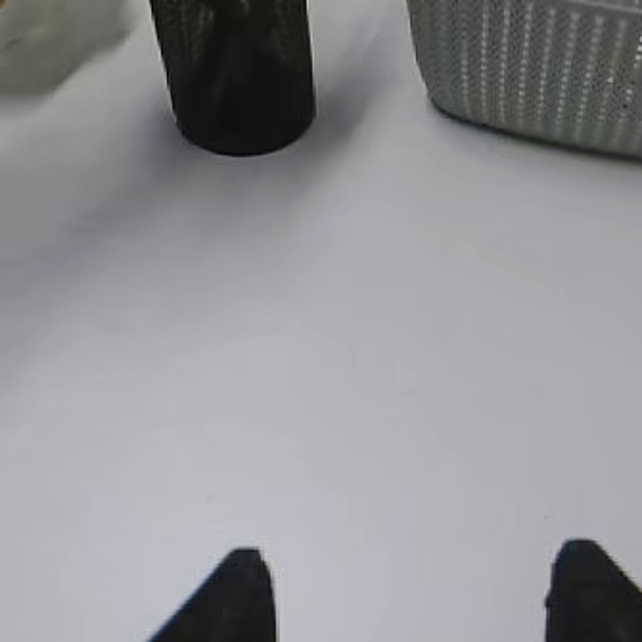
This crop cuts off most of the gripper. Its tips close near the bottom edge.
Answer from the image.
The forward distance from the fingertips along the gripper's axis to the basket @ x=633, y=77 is 37.3 cm.
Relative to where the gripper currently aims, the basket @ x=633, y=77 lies 11.0 cm to the right and 3.8 cm up.
